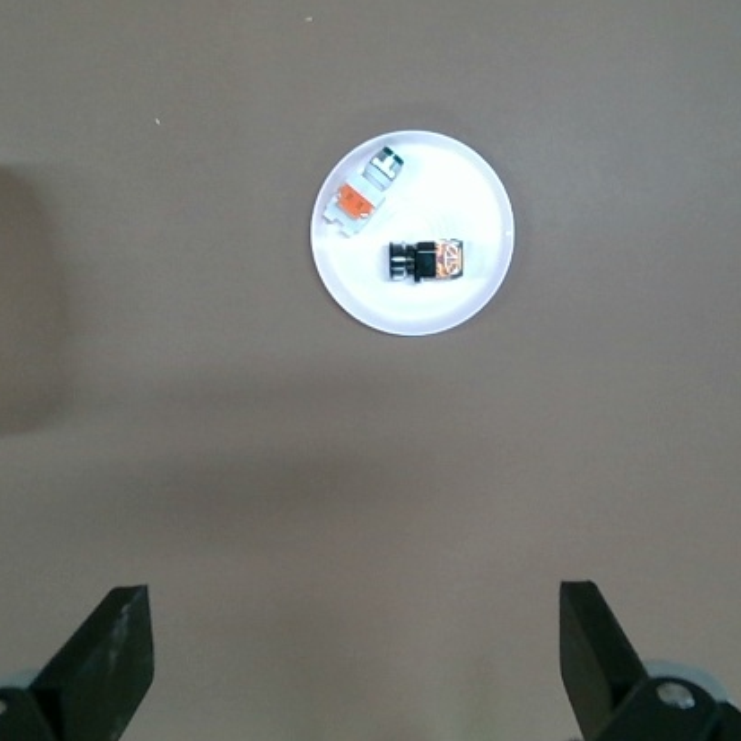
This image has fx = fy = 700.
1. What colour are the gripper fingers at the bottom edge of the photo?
The gripper fingers are black.
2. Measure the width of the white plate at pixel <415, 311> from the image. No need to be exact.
0.18 meters
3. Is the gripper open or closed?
The gripper is open, with its fingers spread wide apart.
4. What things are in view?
A round white plate, two small components, two gripper fingers, a plain brownish-grey surface
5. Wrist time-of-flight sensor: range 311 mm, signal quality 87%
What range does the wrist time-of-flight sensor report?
The wrist time-of-flight sensor reports a range of 311 mm.
